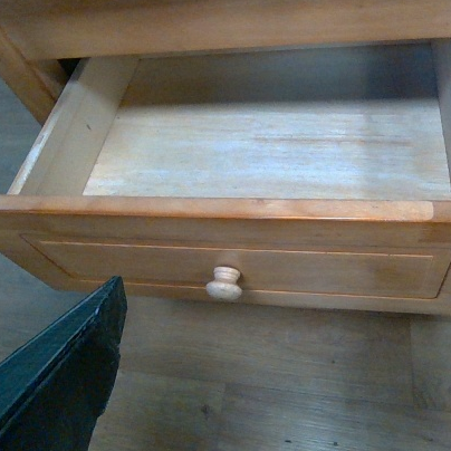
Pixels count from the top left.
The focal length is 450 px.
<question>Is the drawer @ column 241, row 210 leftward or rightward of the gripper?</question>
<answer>left</answer>
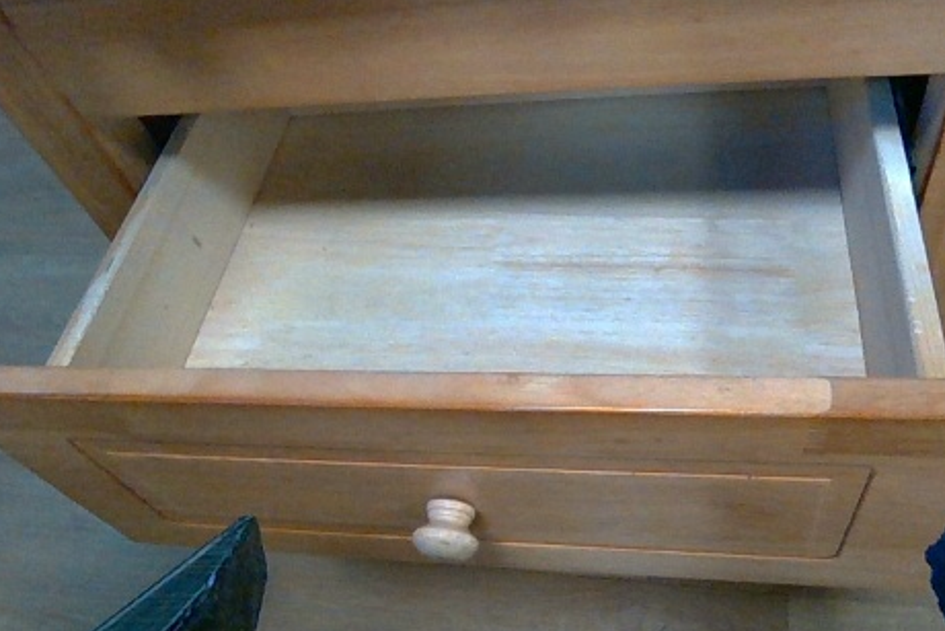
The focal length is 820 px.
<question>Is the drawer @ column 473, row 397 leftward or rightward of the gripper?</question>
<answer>left</answer>
